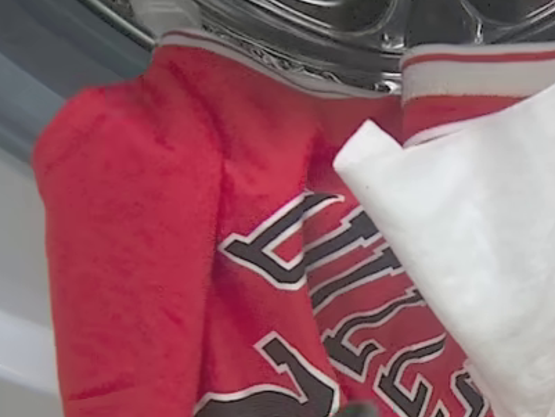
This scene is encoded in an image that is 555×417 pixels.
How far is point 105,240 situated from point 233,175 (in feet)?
0.146

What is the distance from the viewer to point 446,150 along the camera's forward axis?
0.216 m

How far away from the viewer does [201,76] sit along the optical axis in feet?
0.844

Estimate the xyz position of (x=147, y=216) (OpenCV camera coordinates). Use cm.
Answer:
(-3.9, 0.4, 24.0)

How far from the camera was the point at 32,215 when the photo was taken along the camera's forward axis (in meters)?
0.286

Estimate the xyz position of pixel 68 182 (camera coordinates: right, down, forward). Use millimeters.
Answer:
(-61, -6, 242)

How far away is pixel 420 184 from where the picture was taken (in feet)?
0.708

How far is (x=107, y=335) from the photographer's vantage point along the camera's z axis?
0.246 metres

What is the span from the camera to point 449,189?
0.697 ft

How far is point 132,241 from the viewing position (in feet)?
0.792

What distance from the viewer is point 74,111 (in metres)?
0.240

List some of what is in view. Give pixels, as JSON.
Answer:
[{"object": "hanging jersey", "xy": [213, 341]}]
